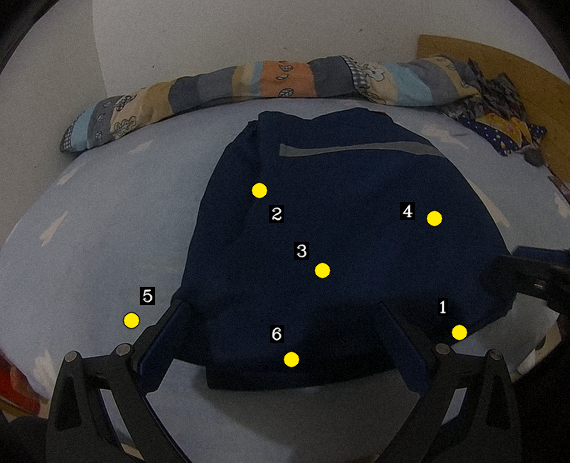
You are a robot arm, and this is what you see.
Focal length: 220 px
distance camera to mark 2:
0.158 metres.
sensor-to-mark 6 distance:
0.094 metres.
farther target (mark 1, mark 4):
Mark 4.
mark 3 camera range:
0.116 metres.
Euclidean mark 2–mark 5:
0.145 metres.
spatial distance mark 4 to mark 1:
0.086 metres.
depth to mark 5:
0.133 metres.
